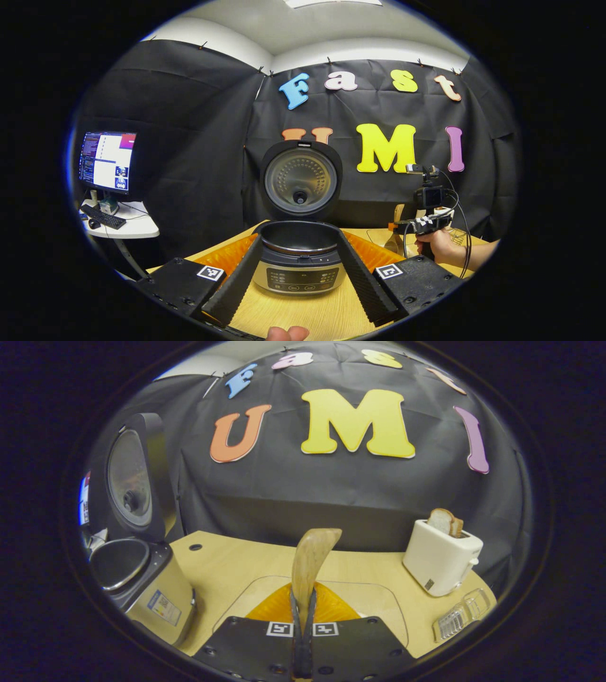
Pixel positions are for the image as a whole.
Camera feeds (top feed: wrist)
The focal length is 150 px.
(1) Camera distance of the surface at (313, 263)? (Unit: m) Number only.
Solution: 0.179
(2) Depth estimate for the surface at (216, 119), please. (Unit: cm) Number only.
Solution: 79.5
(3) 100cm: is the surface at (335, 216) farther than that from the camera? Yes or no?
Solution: No
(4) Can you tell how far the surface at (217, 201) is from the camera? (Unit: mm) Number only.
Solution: 812
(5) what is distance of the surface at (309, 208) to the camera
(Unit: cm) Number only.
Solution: 39.5
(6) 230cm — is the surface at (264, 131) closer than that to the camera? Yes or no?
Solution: Yes
